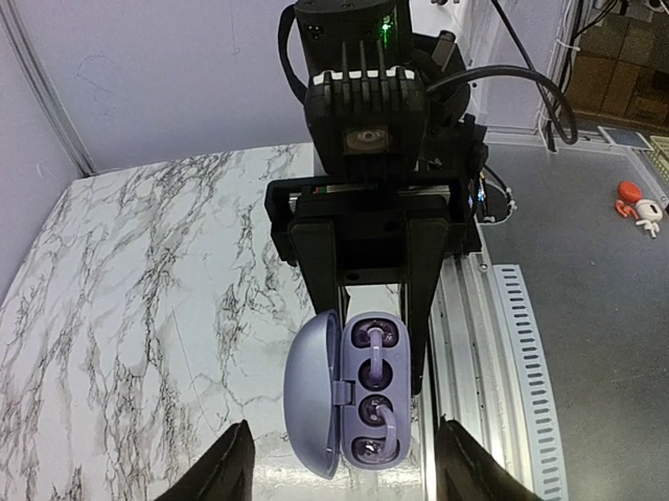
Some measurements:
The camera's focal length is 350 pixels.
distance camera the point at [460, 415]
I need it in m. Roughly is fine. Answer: 0.31 meters
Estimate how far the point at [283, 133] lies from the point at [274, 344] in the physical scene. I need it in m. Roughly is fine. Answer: 0.43 meters
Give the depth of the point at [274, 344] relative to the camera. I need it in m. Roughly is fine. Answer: 0.38 meters
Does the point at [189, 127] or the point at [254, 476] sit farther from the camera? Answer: The point at [189, 127]
